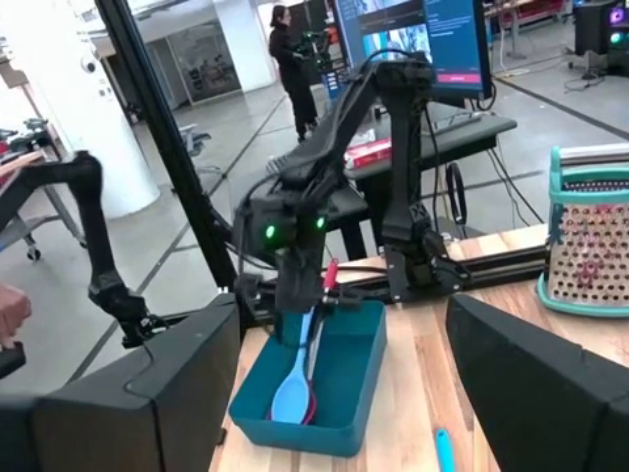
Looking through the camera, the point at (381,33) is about 45.3 in away.
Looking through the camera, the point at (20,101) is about 185.8 in away.
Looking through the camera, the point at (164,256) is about 132.5 in away.
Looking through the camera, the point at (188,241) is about 137.0 in away.
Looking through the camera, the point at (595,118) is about 138.0 in away.
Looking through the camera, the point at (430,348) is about 26.9 in away.
